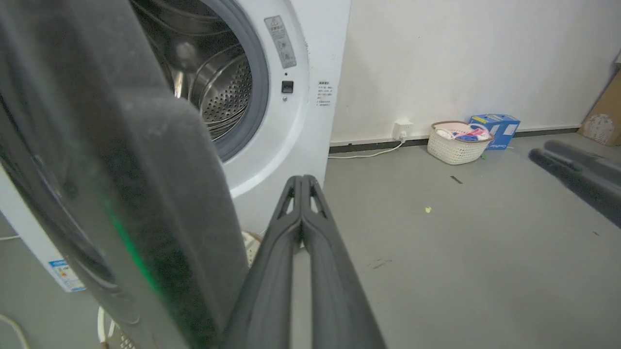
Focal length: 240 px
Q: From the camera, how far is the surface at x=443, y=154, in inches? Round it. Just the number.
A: 48
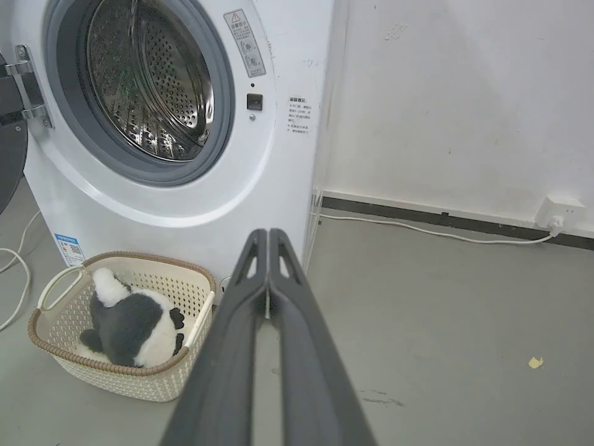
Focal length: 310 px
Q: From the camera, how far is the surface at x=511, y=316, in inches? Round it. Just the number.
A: 30
